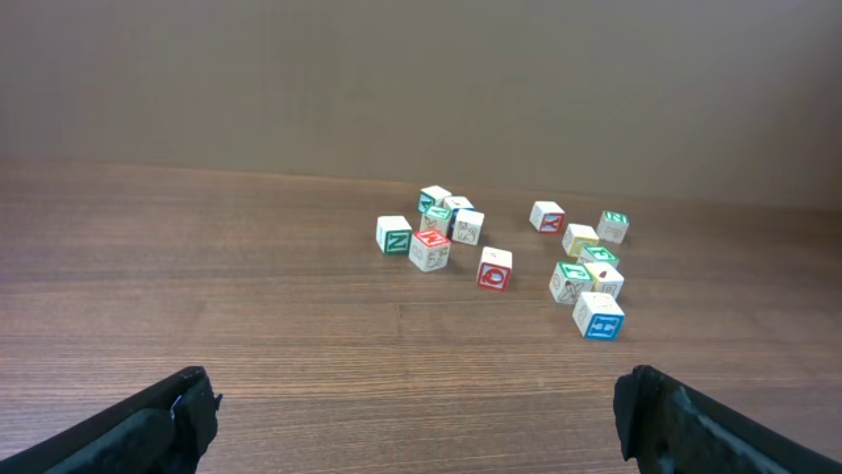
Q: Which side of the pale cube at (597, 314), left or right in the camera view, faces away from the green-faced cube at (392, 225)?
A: Right
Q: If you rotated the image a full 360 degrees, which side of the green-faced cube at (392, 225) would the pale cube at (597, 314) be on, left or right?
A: Right
